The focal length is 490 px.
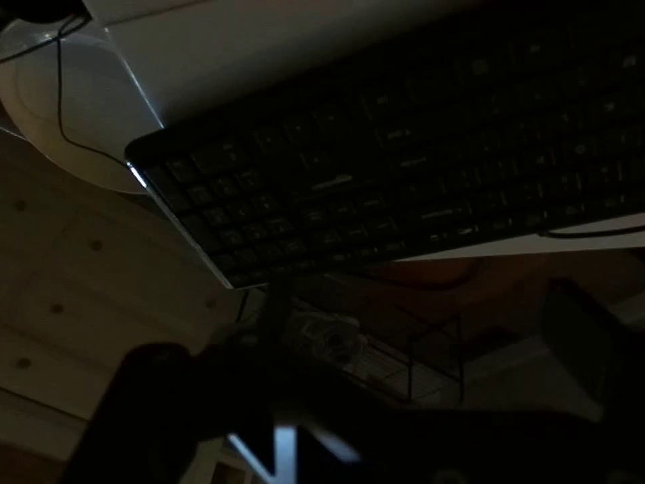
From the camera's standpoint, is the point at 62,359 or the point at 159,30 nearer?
the point at 159,30

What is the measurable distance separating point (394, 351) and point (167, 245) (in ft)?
3.12

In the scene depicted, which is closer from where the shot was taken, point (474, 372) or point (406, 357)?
point (406, 357)

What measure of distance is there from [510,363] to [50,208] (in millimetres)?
1859

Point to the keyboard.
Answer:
(428,148)

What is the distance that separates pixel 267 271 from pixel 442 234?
12.7 cm

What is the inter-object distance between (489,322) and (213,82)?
1.99m

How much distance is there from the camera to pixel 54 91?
50.7 centimetres

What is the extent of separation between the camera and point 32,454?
4.135ft

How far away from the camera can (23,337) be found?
1347 mm

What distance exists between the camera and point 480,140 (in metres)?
0.25

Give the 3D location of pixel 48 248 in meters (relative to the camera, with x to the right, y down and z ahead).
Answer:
(-0.817, 0.019, 1.468)

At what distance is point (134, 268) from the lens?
1.61 meters

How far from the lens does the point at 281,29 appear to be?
24.7 centimetres

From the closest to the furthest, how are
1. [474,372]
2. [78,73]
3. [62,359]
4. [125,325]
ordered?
[78,73]
[62,359]
[125,325]
[474,372]

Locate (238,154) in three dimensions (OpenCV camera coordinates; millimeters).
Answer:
(-49, -51, 286)

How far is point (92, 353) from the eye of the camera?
1442mm

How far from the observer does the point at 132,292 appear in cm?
158.2
